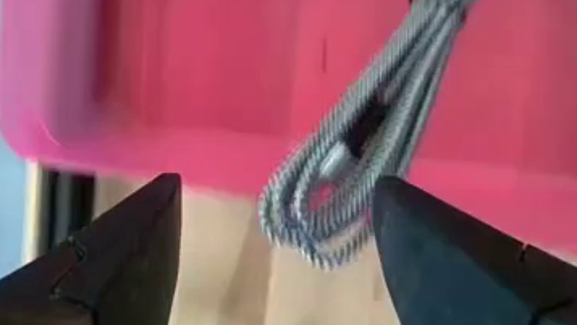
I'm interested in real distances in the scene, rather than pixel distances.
What's the spatial distance between pixel (x=442, y=135) and pixel (x=36, y=282)? Answer: 0.166m.
What's the camera depth reading for pixel (x=36, y=282)? Answer: 0.062m.
Is it pixel (x=285, y=207) or pixel (x=301, y=91) that's farther from the camera? Answer: Pixel (x=301, y=91).
